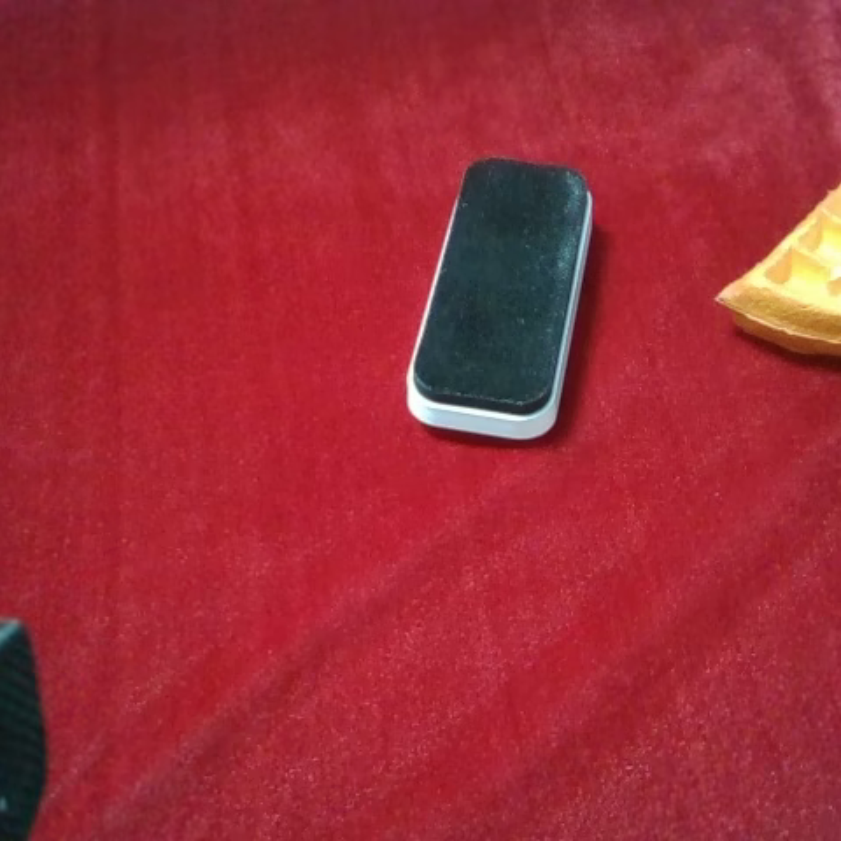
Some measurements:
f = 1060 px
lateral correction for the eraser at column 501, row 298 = Right.
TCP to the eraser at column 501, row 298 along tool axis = 12 inches.
